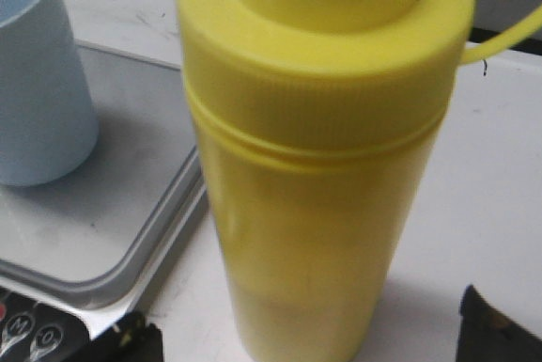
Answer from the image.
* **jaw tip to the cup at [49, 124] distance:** 6.0 inches
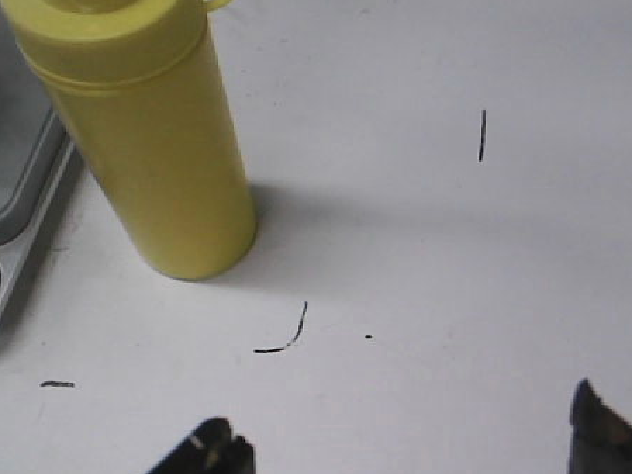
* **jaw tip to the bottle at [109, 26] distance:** 6.9 inches
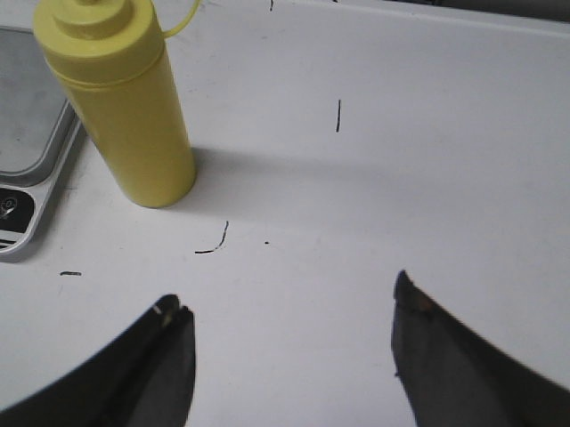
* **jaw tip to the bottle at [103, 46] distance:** 6.9 inches
